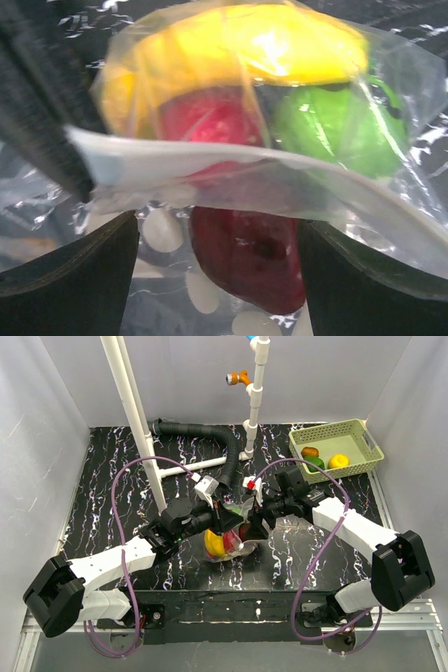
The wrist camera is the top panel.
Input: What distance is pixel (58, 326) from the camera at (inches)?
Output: Depth: 2.9 inches.
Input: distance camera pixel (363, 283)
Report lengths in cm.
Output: That's 7.8 centimetres.
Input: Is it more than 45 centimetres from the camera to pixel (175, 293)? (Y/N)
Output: N.
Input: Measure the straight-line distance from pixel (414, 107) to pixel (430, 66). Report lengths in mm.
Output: It comes to 30 millimetres.
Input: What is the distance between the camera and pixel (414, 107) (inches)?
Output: It's roughly 9.5 inches from the lens.
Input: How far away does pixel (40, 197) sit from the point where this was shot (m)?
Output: Its depth is about 0.308 metres.
